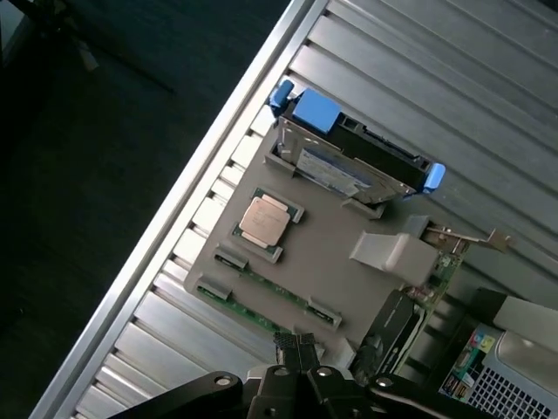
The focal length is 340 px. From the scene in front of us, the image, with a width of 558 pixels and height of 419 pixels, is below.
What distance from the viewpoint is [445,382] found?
0.345m

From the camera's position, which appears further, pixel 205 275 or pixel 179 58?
pixel 179 58

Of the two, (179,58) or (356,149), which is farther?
(179,58)

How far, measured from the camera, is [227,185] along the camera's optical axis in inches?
14.79

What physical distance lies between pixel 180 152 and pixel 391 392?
1221 mm

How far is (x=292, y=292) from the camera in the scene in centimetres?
36.1

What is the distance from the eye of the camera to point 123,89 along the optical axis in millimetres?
1242

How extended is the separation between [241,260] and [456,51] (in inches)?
13.11

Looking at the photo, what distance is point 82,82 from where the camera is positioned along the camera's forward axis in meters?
1.247

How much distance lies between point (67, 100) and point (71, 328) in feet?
2.683

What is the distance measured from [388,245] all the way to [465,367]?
18.6 centimetres

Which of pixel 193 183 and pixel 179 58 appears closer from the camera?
pixel 193 183

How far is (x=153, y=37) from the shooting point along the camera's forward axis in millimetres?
1256

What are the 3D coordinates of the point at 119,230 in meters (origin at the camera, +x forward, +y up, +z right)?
(1.207, -0.061, -0.559)

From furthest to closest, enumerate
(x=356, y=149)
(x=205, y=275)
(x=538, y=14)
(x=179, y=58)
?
(x=179, y=58) → (x=538, y=14) → (x=205, y=275) → (x=356, y=149)

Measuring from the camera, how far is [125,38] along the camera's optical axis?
4.123 ft

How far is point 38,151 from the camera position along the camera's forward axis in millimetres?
1233

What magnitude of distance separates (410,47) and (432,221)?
0.201 metres

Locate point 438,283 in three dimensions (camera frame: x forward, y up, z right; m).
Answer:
(0.294, -0.060, 0.138)

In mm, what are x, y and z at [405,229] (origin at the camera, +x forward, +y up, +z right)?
(358, -16, 133)

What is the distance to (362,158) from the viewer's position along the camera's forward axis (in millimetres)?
220

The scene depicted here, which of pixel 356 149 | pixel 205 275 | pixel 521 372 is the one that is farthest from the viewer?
pixel 205 275

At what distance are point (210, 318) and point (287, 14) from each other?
346 millimetres
